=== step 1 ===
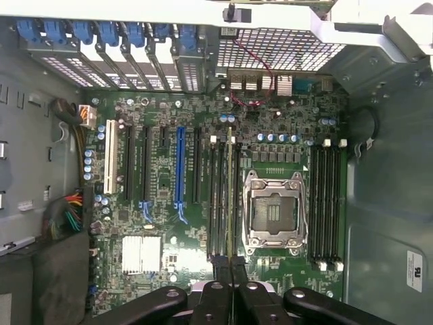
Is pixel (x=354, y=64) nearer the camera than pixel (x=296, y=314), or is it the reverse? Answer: pixel (x=296, y=314)
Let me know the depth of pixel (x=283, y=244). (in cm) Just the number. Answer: 32.5
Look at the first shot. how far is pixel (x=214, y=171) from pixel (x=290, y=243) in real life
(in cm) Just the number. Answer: 12.8
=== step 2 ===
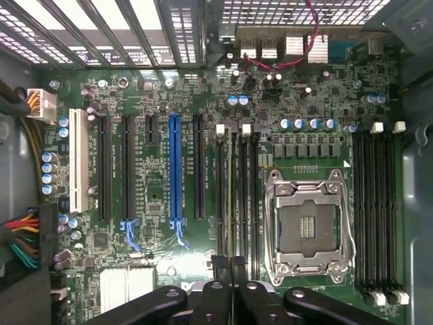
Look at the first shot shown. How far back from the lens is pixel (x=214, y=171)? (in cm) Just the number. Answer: 32.7
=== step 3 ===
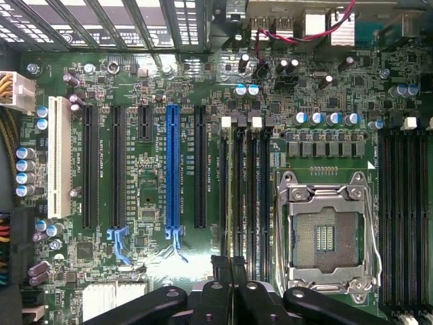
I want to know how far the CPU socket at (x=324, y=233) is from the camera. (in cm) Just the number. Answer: 20.4
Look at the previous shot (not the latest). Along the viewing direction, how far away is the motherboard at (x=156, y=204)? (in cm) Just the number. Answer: 23.6
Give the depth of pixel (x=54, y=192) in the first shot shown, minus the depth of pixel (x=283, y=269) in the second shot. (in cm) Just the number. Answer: 3.8
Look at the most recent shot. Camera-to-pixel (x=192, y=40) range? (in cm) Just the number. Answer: 18.7
